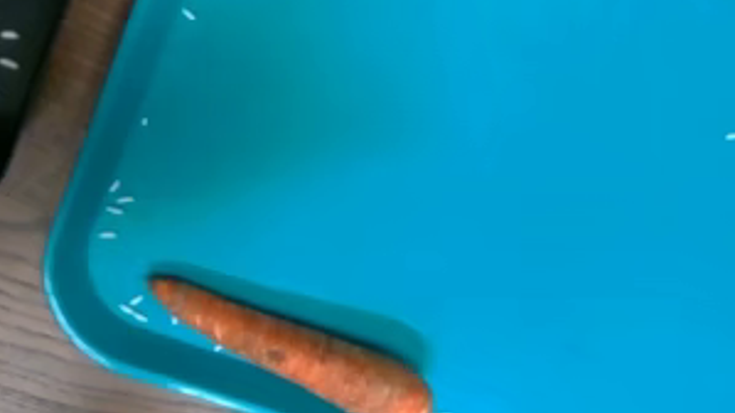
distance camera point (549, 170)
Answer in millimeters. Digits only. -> 343
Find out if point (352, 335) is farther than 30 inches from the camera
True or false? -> False.
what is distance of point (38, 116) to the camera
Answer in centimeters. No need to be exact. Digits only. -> 31
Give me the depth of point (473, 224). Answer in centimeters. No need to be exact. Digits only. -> 35
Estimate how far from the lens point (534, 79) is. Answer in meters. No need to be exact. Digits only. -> 0.33
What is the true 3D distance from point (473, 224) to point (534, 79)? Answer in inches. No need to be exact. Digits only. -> 3
